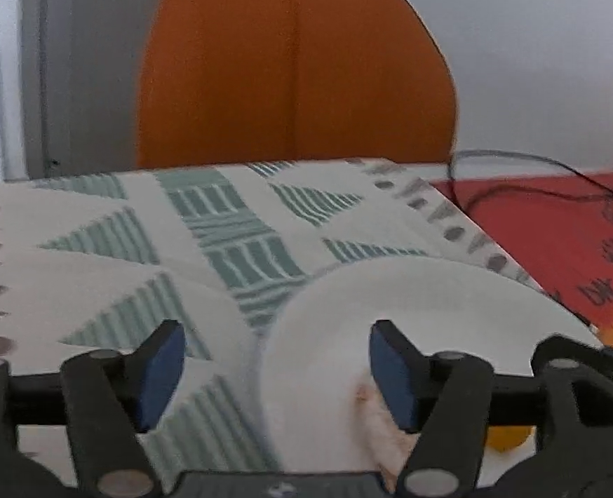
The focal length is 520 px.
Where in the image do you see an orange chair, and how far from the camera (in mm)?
[296, 65], 696 mm

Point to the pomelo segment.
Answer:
(384,430)

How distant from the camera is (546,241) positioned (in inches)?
17.93

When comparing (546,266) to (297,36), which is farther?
(297,36)

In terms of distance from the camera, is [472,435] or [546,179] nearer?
[472,435]

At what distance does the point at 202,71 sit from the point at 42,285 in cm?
38.5

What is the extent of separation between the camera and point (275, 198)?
0.410m

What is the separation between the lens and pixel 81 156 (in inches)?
61.01

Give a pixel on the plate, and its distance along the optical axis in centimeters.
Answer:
(426, 308), 30.1 centimeters

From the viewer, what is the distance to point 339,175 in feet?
1.532

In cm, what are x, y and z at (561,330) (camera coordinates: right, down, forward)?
(15.3, 5.1, 28.6)

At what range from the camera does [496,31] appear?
36.87 inches

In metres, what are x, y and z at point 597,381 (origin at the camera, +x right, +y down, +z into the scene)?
(0.056, 0.026, 0.087)

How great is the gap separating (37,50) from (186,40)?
1.024 metres

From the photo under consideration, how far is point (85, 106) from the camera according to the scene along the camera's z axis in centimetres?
146.3

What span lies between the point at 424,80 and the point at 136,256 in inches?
21.78

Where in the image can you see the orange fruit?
(505, 436)

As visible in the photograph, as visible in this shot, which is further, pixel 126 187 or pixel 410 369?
pixel 126 187

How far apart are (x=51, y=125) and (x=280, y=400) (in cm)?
151.6

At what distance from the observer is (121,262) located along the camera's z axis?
12.29 inches

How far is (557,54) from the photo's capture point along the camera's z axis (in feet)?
2.689
